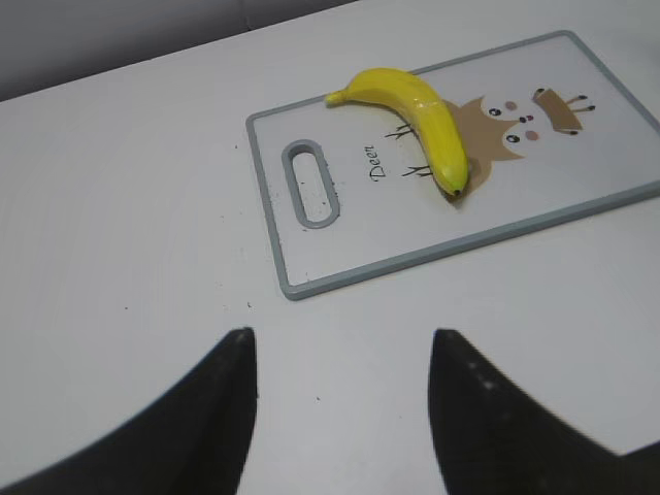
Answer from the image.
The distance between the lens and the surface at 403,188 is 452 mm.
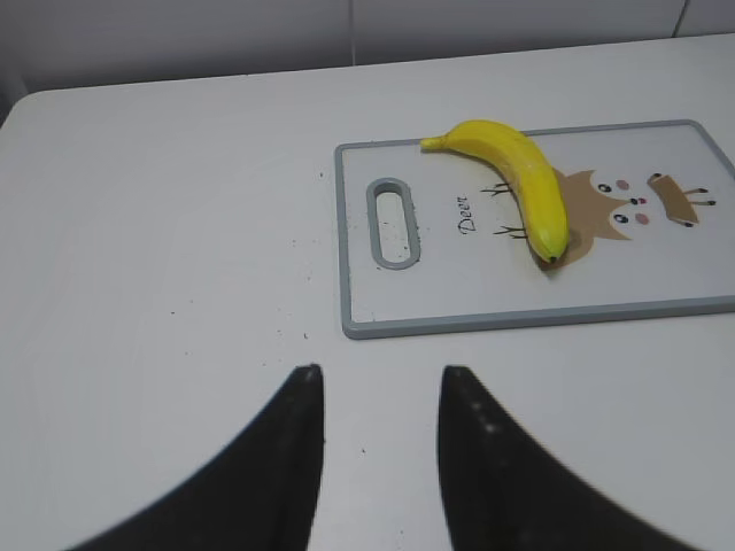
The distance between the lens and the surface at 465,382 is 107 mm.
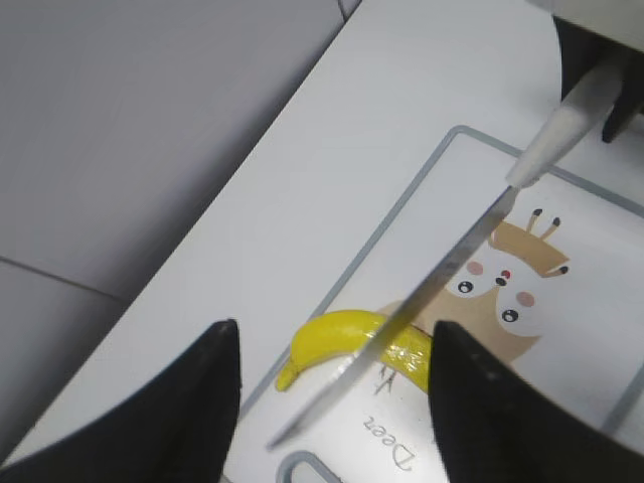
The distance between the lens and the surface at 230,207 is 478 mm.
